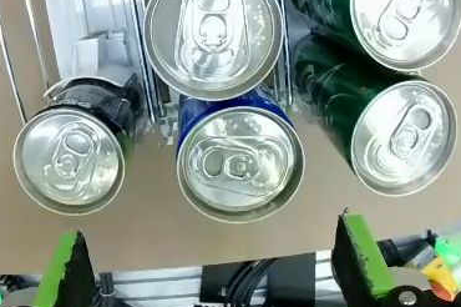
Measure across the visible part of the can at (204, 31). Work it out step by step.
Real size: about 5.0 cm
Edge pixels: (145, 31), (282, 31)
Size in pixels = 282 - 145 = 137 px
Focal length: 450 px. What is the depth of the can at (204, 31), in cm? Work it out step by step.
Distance = focal length * real size / size in pixels = 450 * 5.0 / 137 = 16.4 cm
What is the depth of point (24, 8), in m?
0.299
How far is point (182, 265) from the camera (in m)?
0.360
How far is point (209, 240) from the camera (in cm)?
35.2
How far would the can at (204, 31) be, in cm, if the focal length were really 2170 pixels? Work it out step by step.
Distance = focal length * real size / size in pixels = 2170 * 5.0 / 137 = 79.2 cm
